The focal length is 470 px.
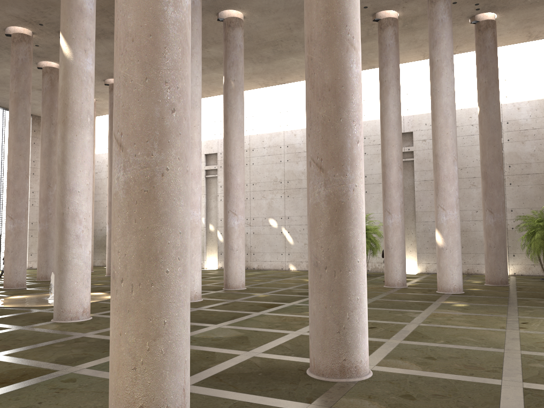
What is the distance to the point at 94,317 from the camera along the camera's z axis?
11.3 m

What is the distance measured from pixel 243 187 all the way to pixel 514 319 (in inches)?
405

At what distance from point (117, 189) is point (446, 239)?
13180 millimetres

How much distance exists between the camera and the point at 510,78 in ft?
75.0

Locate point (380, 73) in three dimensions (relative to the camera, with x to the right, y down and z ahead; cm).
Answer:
(421, -505, 1833)

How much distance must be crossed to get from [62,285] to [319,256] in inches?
280

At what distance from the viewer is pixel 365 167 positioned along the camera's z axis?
25820 millimetres

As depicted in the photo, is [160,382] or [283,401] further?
[283,401]

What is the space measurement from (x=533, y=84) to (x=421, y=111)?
202 inches

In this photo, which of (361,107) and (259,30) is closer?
(361,107)

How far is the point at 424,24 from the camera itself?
19.4 metres

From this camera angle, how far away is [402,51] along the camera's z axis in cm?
2217

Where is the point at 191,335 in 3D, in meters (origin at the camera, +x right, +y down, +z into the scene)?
(-1.53, 2.52, 9.05)

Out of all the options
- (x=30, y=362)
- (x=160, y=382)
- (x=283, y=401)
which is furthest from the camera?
(x=30, y=362)

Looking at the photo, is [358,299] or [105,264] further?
[105,264]

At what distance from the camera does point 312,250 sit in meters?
6.41

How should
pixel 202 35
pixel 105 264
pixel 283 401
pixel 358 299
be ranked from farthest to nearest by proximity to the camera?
1. pixel 105 264
2. pixel 202 35
3. pixel 358 299
4. pixel 283 401

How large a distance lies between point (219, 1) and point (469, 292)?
13473 millimetres

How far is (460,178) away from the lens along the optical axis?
2359cm

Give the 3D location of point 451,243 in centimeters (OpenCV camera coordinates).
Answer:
(589, 131, 1557)

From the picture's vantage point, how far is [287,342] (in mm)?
8396

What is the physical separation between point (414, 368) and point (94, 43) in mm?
10227

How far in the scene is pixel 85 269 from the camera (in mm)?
11051
